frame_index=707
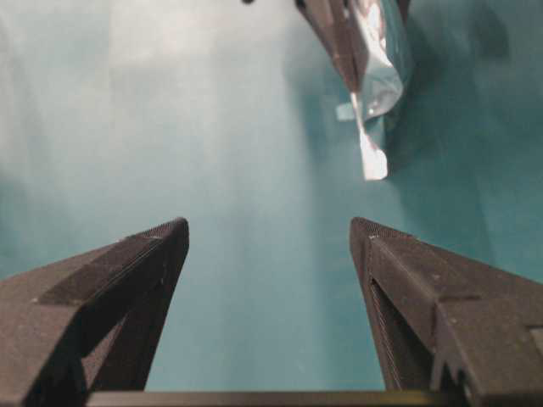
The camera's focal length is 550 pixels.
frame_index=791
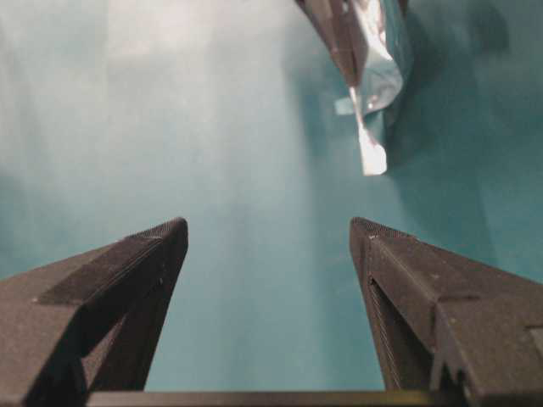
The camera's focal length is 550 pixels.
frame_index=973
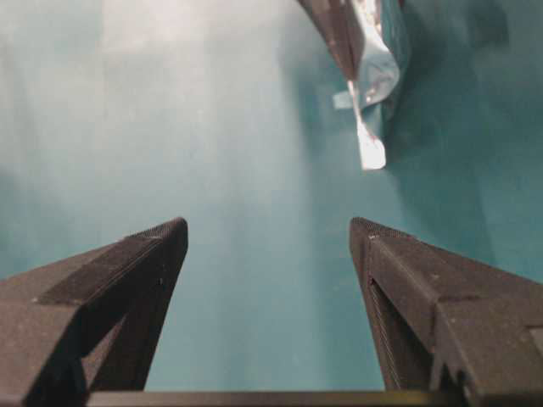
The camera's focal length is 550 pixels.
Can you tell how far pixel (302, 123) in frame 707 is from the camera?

20.5 cm or so.

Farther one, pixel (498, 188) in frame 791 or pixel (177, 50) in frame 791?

I think pixel (177, 50) in frame 791.

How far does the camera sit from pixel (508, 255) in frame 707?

Approximately 17.2 cm.

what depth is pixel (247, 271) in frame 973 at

Maybe 22.3 cm.

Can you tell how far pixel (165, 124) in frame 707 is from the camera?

22.0 cm, roughly.

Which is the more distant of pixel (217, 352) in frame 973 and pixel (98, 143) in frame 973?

Pixel (98, 143) in frame 973 is more distant.

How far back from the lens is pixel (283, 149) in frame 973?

23.2 cm.

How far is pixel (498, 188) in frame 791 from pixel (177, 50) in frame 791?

Straight line: 15.5 cm.

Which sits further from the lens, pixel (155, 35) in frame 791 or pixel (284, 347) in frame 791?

Pixel (155, 35) in frame 791 is the more distant one.

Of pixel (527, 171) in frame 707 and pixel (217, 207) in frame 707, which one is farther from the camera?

Pixel (217, 207) in frame 707 sits farther back.

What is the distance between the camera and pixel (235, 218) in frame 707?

The camera is 20.5 cm from pixel (235, 218) in frame 707.

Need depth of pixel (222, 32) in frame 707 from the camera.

Its depth is about 22.0 cm.

